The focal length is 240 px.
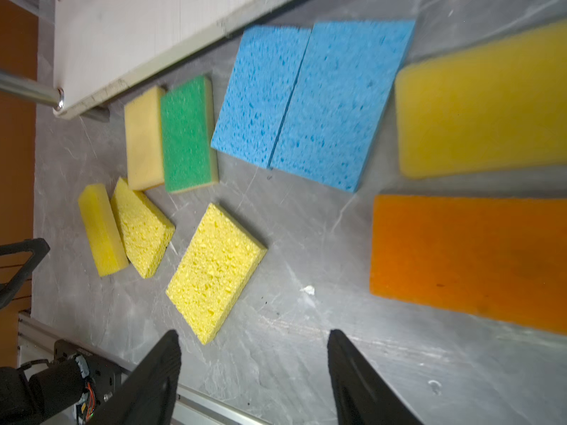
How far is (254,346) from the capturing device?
0.797ft

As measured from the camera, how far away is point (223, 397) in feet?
0.843

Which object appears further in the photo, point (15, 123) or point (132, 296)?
point (15, 123)

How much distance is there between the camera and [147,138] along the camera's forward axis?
28.5cm

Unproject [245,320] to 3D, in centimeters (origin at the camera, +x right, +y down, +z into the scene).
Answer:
(-4.2, 10.6, 24.9)

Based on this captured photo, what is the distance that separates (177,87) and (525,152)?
302 millimetres

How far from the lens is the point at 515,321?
153 mm

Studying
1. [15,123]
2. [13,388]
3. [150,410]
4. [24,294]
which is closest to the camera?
[150,410]

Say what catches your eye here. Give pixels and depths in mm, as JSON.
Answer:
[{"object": "orange sponge", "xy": [484, 257], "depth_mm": 158}]

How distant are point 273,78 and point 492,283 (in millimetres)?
214

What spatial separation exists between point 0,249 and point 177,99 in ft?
0.779

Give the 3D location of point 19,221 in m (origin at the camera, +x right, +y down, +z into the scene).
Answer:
(-0.619, 0.021, 0.484)

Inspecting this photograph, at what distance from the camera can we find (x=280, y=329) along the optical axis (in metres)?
0.232

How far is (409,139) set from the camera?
17.1 centimetres

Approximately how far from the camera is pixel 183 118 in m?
0.261

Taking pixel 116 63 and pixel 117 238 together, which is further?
pixel 117 238

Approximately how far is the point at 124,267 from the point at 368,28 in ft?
1.198

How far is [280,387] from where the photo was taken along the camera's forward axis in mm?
231
